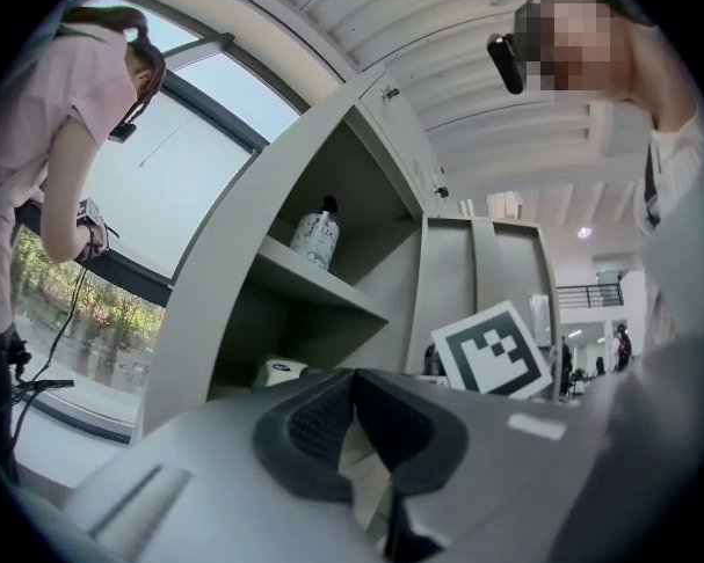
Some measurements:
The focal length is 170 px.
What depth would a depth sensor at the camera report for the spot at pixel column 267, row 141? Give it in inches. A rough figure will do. 26 in
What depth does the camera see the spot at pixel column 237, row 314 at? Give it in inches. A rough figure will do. 16 in
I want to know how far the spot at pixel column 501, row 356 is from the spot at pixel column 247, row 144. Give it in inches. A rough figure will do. 40 in
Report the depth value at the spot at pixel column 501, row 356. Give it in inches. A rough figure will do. 3 in
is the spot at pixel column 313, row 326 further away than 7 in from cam Yes
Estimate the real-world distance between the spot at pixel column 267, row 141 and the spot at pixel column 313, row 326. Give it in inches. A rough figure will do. 35 in
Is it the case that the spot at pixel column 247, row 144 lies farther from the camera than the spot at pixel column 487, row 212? No
